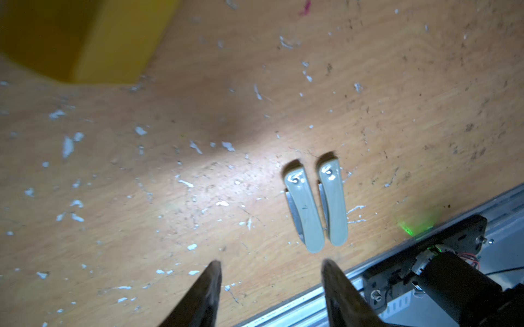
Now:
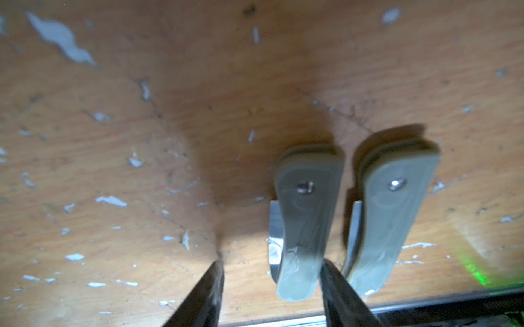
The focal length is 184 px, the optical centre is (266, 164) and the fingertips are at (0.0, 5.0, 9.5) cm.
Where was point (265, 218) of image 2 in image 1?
[286, 202]
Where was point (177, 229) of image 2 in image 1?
[246, 216]
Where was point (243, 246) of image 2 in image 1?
[275, 223]
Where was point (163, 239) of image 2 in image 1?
[239, 224]
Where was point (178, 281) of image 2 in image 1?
[241, 260]
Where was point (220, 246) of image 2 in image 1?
[265, 224]
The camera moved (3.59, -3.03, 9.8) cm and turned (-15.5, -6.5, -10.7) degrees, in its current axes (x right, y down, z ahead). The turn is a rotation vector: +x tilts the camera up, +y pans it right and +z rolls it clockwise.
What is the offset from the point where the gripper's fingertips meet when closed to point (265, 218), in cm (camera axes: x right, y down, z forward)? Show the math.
Match in image 1: (286, 202)
Lens distortion: small
With the camera's turn undone = (286, 202) rotated by (15.5, 6.5, 10.7) degrees = (304, 157)
Disparity in y = 157 − 218 = -61 px
Pixels from centre = 157 − 164 = -7 px
Depth = (focal length × move down − pixels from centre × move ahead) / disparity = (184 × (-3.03) − (-7) × 9.8) / (-61) = (-557.52 − (-68.6)) / (-61) = -488.92 / (-61) = 8.0 cm
Right of the camera ≈ 0.0 cm
Down from the camera ≈ 2.2 cm
Offset = (right, down, depth) − fingertips = (0.0, 2.2, 8.0) − (0.0, 5.0, 9.5) = (0.0, -2.8, -1.5) cm
Between the fingers? no
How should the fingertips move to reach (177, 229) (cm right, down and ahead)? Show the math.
Match in image 1: (246, 216)
Lens distortion: small
With the camera's turn undone = (246, 216) rotated by (15.5, 6.5, 10.7) degrees = (263, 162)
Disparity in x = 263 − 177 = 86 px
Pixels from centre = 263 − 266 = -3 px
Depth = (focal length × move right − pixels from centre × move ahead) / disparity = (184 × 3.59 − (-3) × 9.8) / 86 = (660.56 − (-29.4)) / 86 = 689.96 / 86 = 8.0 cm
Right of the camera = (x − centre x) × depth / focal length = (177 − 266) × 8.0 / 184 = -3.9 cm
Down from the camera = (y − centre y) × depth / focal length = (229 − 164) × 8.0 / 184 = 2.8 cm
Offset = (right, down, depth) − fingertips = (-3.9, 2.8, 8.0) − (0.0, 5.0, 9.5) = (-3.9, -2.2, -1.5) cm
Between the fingers? no
